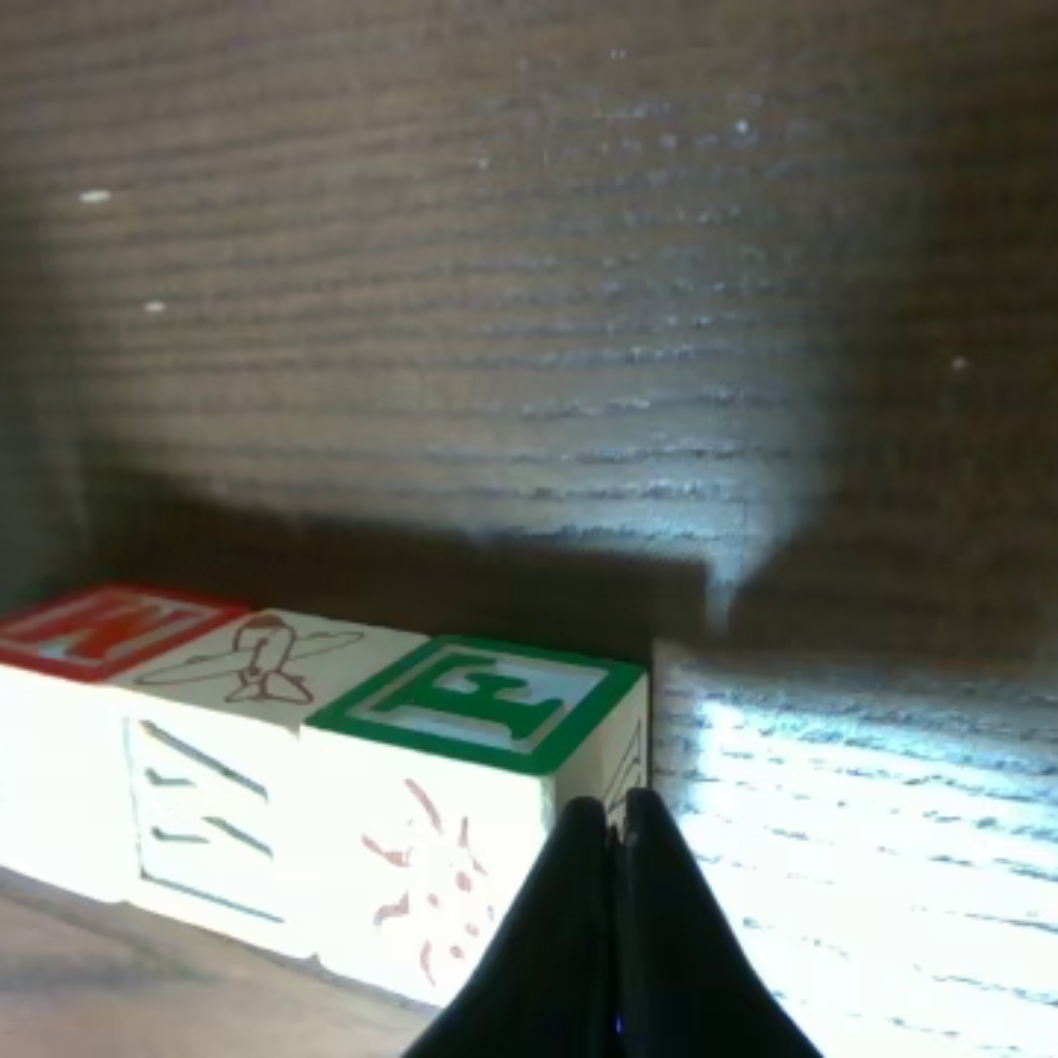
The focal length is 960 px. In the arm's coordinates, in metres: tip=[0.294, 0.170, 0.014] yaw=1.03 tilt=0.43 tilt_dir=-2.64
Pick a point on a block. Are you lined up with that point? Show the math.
Block: pixel (495, 730)
Going straight down, the gripper lands at: (669, 766)
Gap right in the picture ≈ -0.012 m
Gap up in the picture ≈ 0.013 m
Picture right, in the arm's axes = (cos(yaw), sin(yaw)) = (cos(1.03), sin(1.03)) = (0.515, 0.857)
Picture up, in the arm's axes = (-sin(yaw), cos(yaw)) = (-0.857, 0.515)
Move = gap right · picture right + gap up · picture up = -0.012 · (0.515, 0.857) + 0.013 · (-0.857, 0.515) = (-0.017, -0.004) m
Target = tip + move = (0.294, 0.170) + (-0.017, -0.004) = (0.277, 0.166) m
Distance to move = √((-0.017)² + (-0.004)²) = 0.017 m
Lined up (within 0.02 m)? 0.017 < 0.02, so yes
